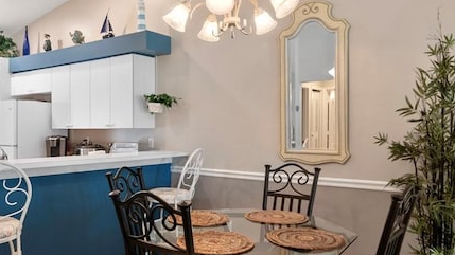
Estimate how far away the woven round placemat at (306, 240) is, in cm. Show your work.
Opposite edges: (267, 238), (345, 239)
Physical size ~ 39.7 cm
Apparent size = sqrt((345 - 267)**2 + (239 - 238)**2) = 78 px
Focal length ~ 400 px
Distance = focal length * physical size / apparent size = 400 * 39.7 / 78 = 203.6 cm
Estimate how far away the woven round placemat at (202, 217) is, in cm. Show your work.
Opposite edges: (175, 218), (228, 218)
Physical size ~ 32.1 cm
Apparent size = 228 - 175 = 53 px
Distance = focal length * physical size / apparent size = 400 * 32.1 / 53 = 242.3 cm
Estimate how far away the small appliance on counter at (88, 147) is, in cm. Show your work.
Opposite edges: (74, 150), (105, 147)
Physical size ~ 38.3 cm
Apparent size = sqrt((105 - 74)**2 + (150 - 147)**2) = 31 px
Distance = focal length * physical size / apparent size = 400 * 38.3 / 31 = 494.2 cm
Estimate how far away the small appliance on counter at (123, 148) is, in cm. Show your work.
Opposite edges: (110, 147), (138, 147)
Physical size ~ 31.3 cm
Apparent size = 138 - 110 = 28 px
Distance = focal length * physical size / apparent size = 400 * 31.3 / 28 = 447.1 cm
